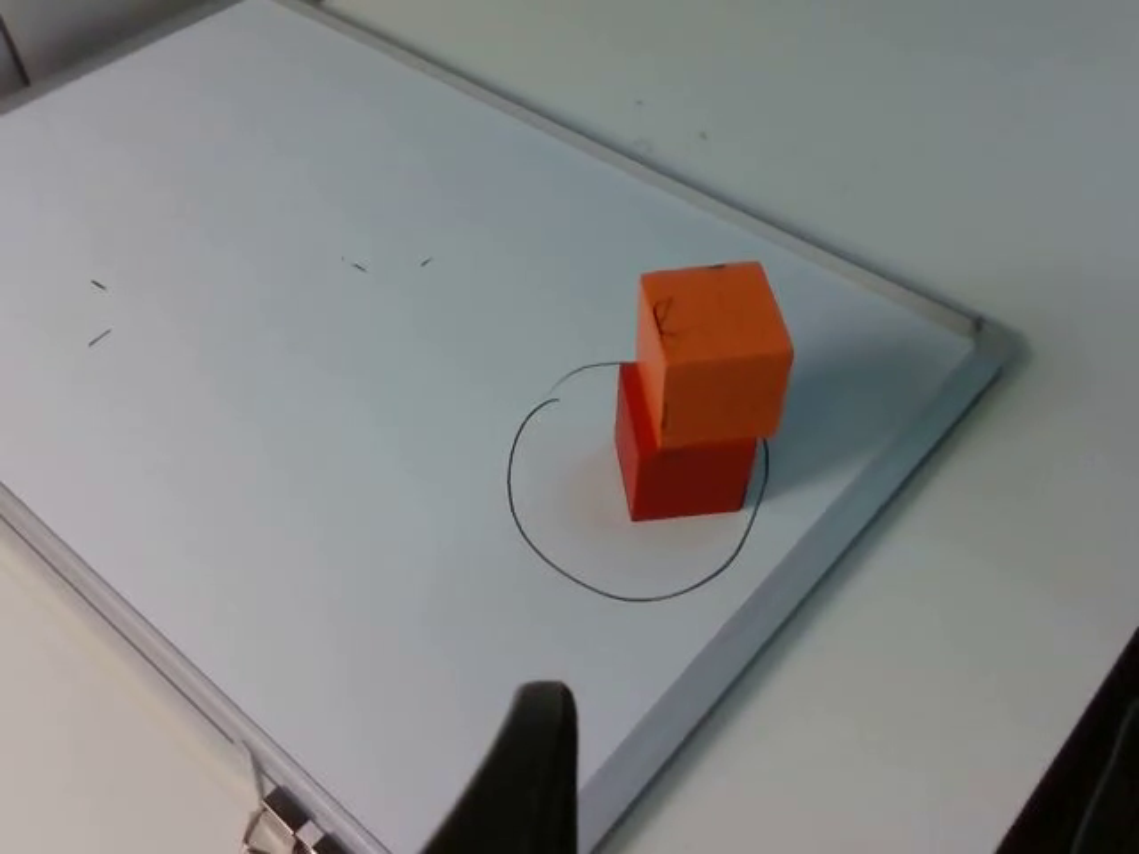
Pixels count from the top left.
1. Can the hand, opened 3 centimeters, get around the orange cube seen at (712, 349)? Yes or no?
no
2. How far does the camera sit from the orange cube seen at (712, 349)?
Around 41.3 centimeters.
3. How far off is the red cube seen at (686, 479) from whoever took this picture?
Approximately 46.5 centimeters.
